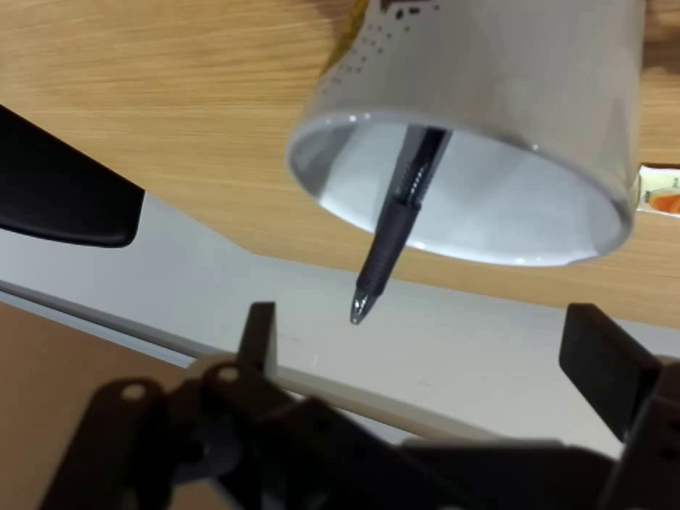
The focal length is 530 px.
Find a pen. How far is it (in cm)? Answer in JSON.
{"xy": [389, 235], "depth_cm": 17.8}
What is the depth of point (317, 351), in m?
0.761
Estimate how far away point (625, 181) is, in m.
0.123
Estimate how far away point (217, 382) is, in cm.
11.2
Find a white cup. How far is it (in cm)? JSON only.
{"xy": [544, 79], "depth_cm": 11.4}
